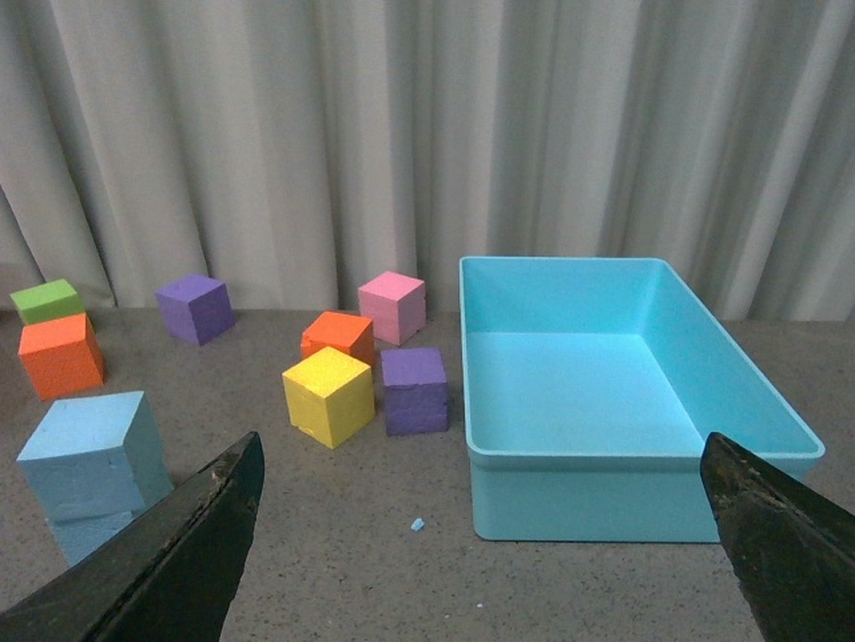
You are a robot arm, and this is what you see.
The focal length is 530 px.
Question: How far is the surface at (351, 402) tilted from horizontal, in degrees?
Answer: About 90°

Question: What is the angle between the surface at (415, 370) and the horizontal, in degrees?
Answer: About 1°

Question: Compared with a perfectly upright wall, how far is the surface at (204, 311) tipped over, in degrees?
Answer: About 3°

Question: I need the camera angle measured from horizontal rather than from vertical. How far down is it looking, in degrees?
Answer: About 29°

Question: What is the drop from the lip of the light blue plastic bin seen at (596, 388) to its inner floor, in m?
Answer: About 0.096 m

